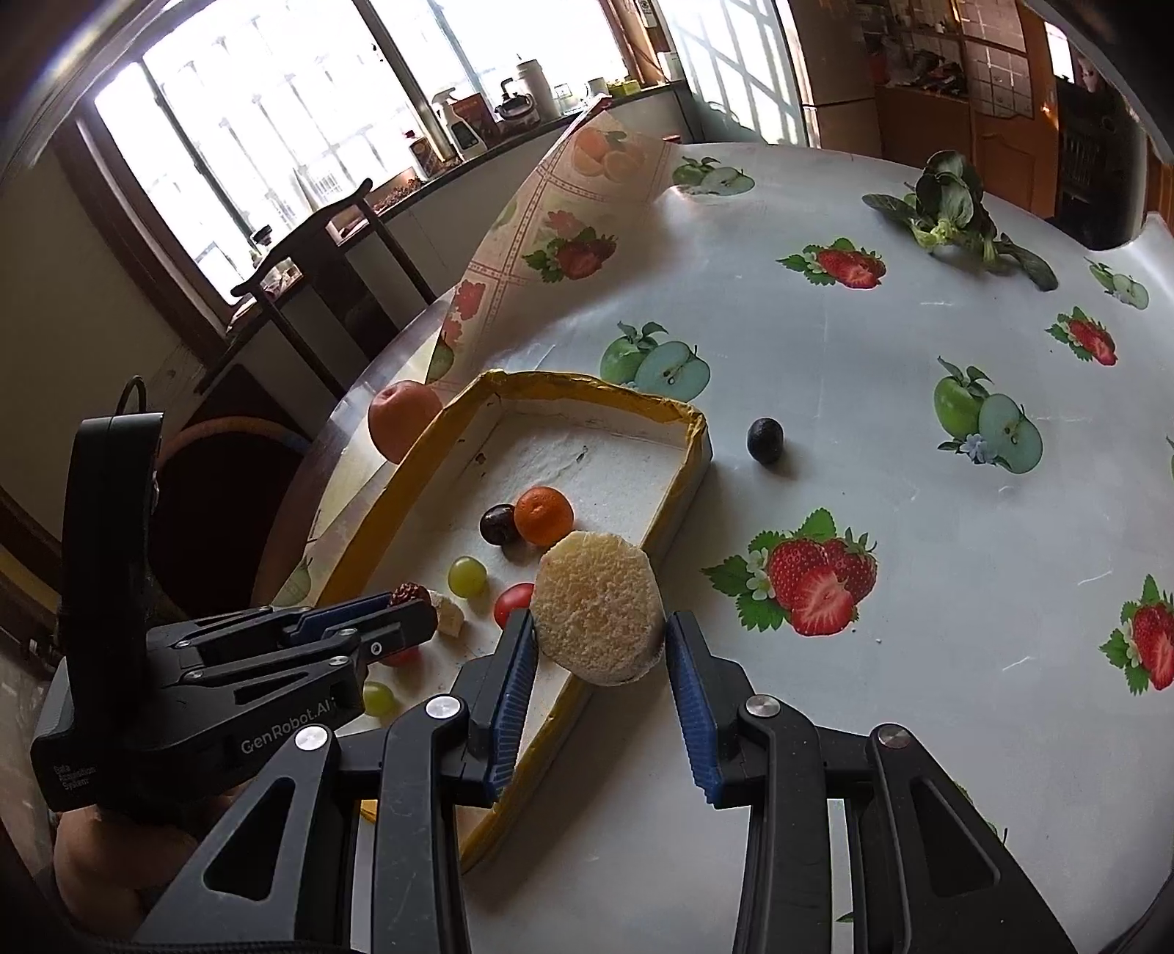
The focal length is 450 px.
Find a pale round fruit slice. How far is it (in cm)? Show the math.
Location: (596, 610)
Opposite edges: (577, 531), (615, 684)
Size in the image = √((615 − 577)² + (684 − 531)²) = 158 px
True size ≈ 4.1 cm
Distance = focal length × true size / size in the image = 450 × 4.1 / 158 = 11.7 cm
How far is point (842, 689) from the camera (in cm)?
18.2
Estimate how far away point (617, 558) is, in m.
0.12
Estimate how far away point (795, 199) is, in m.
0.34
